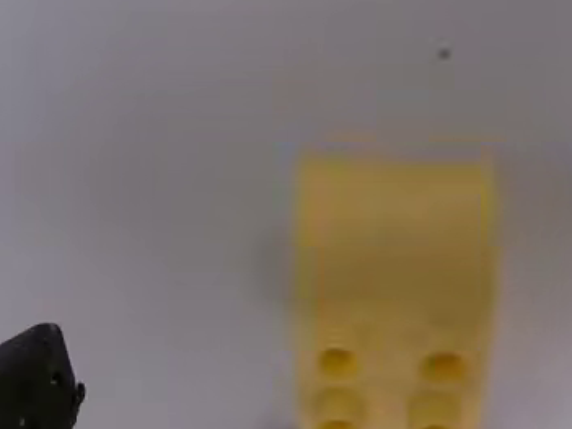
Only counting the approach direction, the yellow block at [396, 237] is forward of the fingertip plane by 0.9 centimeters.
